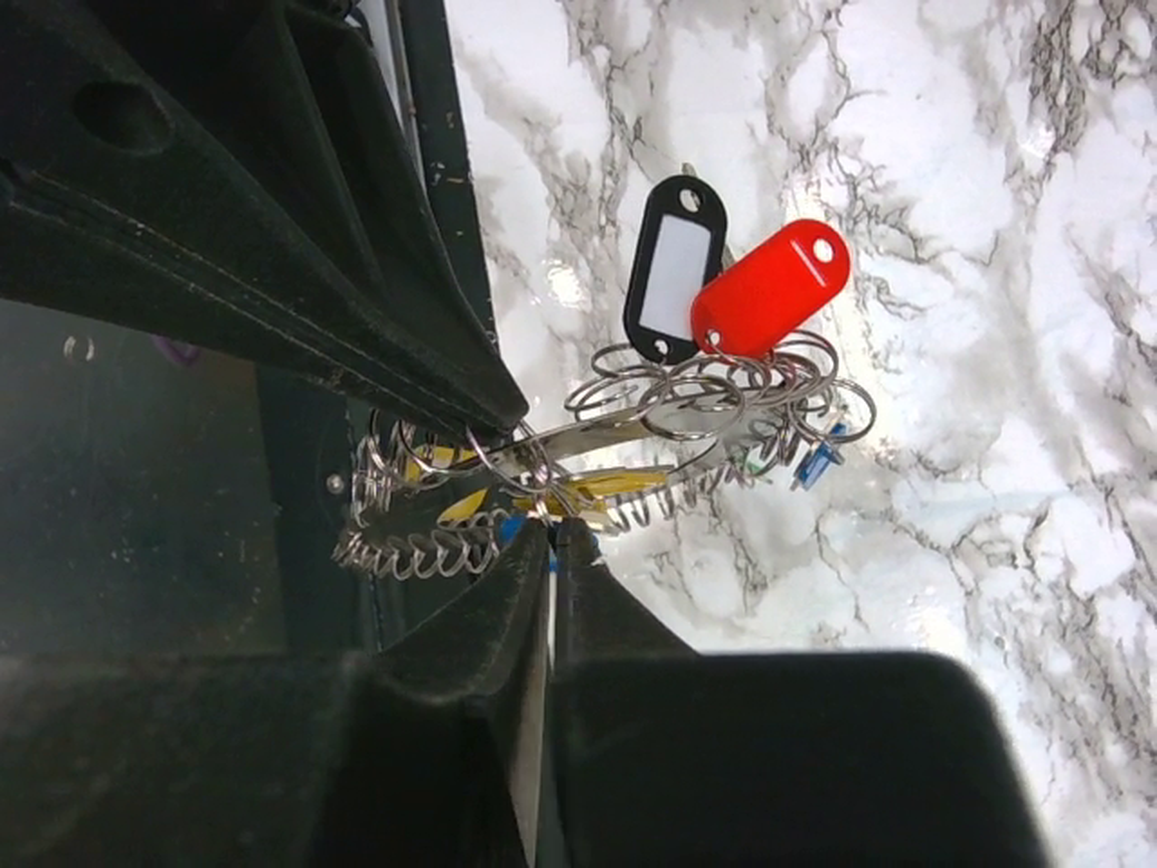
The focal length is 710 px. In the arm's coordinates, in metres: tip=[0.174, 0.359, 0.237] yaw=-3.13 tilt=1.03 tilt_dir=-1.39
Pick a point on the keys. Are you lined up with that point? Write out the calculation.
Keys: at (604, 483)
Spot straight below the gripper: (694, 534)
Offset right in the image ≈ 0.007 m (measured in the arm's xy plane; from this camera angle, the point appears left of the landing spot)
Offset up in the image ≈ 0.011 m
Image right, in the arm's axes = (cos(yaw), sin(yaw)) = (cos(-3.13), sin(-3.13)) = (-1.000, -0.012)
Image up, in the arm's axes = (-sin(yaw), cos(yaw)) = (0.012, -1.000)
Move = offset right × image right + offset up × image up = 0.007 × (-1.000, -0.012) + 0.011 × (0.012, -1.000) = (-0.007, -0.011) m
Target = tip + move = (0.174, 0.359) + (-0.007, -0.011) = (0.167, 0.348) m
Length of the move = √((-0.007)² + (-0.011)²) = 0.013 m
Lined up (within 0.02 m)? 0.013 < 0.02, so yes
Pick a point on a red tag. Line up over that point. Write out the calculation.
Red tag: at (767, 290)
Spot straight below the gripper: (694, 534)
Offset right in the image ≈ 0.046 m
Offset up in the image ≈ 0.058 m
Image right, in the arm's axes = (cos(yaw), sin(yaw)) = (cos(-3.13), sin(-3.13)) = (-1.000, -0.012)
Image up, in the arm's axes = (-sin(yaw), cos(yaw)) = (0.012, -1.000)
Move = offset right × image right + offset up × image up = 0.046 × (-1.000, -0.012) + 0.058 × (0.012, -1.000) = (-0.045, -0.059) m
Target = tip + move = (0.174, 0.359) + (-0.045, -0.059) = (0.129, 0.300) m
Length of the move = √((-0.045)² + (-0.059)²) = 0.074 m
Lined up already (within 0.02 m)? 0.074 ≥ 0.02, so no
